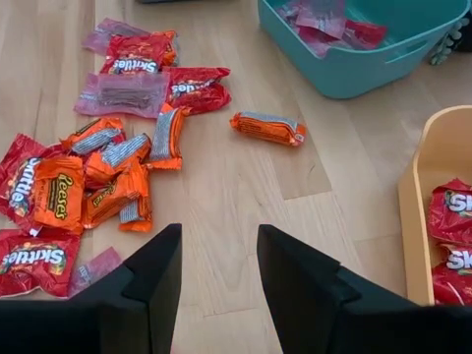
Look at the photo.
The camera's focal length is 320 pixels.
Operator: Which side of centre, left or right, is the only one the part of the yellow bin at (459,152) is absent from?
Robot: left
Operator: Which side of the pink packet at (116,93), left or right as the camera sees it, would you poke so that it slides closer to the orange candy packet at (271,128)?
Robot: left
Operator: If my eyes are on the pink packet at (116,93) and I'm where the camera is, should I glance left or right to spot the orange candy packet at (271,128)?
Robot: right
